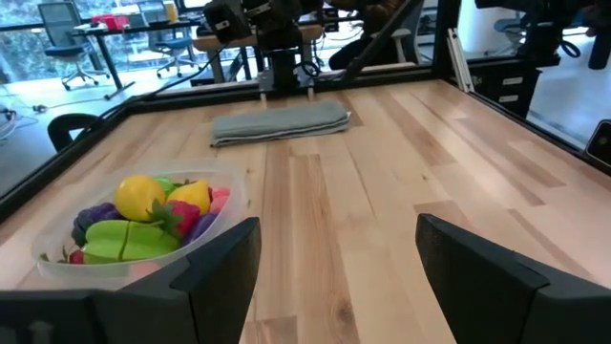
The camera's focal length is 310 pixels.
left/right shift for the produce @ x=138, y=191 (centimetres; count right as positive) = -16.8
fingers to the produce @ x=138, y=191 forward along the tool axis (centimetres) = 16.5
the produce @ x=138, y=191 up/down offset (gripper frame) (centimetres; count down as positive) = 5.6
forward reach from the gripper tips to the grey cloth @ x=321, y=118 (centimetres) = 44.5
